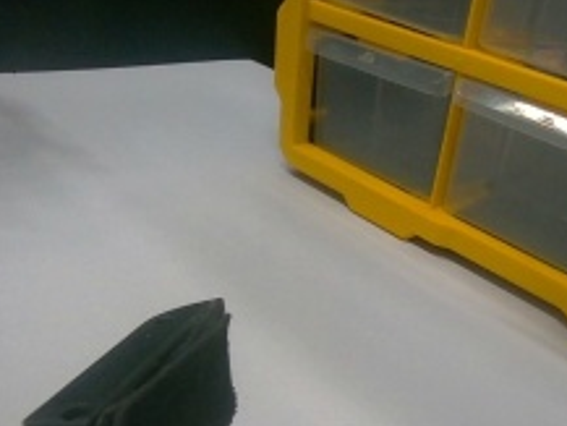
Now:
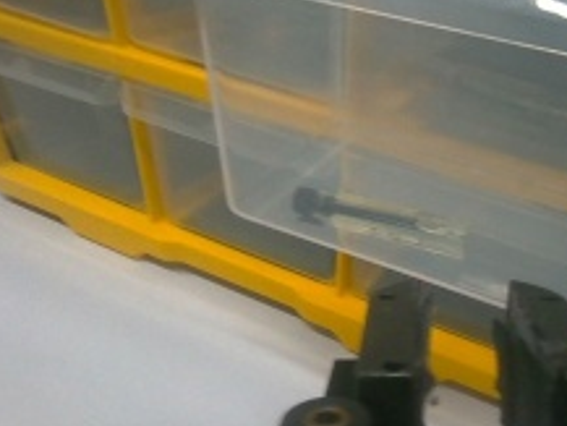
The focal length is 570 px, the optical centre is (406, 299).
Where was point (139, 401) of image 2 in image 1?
[421, 350]
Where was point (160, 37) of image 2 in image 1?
[510, 44]
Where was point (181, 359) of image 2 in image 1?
[453, 326]
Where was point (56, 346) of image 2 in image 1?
[345, 291]
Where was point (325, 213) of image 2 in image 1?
out of view
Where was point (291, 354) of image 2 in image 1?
[551, 345]
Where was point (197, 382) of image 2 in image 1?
[469, 348]
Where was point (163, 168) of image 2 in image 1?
[461, 160]
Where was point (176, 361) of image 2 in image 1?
[448, 327]
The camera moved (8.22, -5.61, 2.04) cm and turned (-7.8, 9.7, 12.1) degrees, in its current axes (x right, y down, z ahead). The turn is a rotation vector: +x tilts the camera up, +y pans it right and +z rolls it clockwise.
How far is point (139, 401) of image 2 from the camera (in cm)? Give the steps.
In image 1: (421, 350)
Lens distortion: small
With the camera's turn undone = (421, 350) rotated by (7.8, -9.7, -12.1) degrees = (327, 279)
Shift in x = 327 - 139 = 188 px
Pixels from centre = 327 - 406 = -79 px
Depth = (focal length * move right - pixels from centre * move ahead) / shift = (570 * 8.22 - (-79) * 2.04) / 188 = (4685.4 - (-161.16)) / 188 = 4846.56 / 188 = 25.8 cm
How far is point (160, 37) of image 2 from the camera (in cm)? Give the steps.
In image 1: (510, 44)
Lens distortion: small
With the camera's turn undone = (510, 44) rotated by (7.8, -9.7, -12.1) degrees = (349, -60)
Shift in x = 349 - 160 = 189 px
Pixels from centre = 349 - 406 = -57 px
Depth = (focal length * move right - pixels from centre * move ahead) / shift = (570 * 8.22 - (-57) * 2.04) / 189 = (4685.4 - (-116.28)) / 189 = 4801.68 / 189 = 25.4 cm
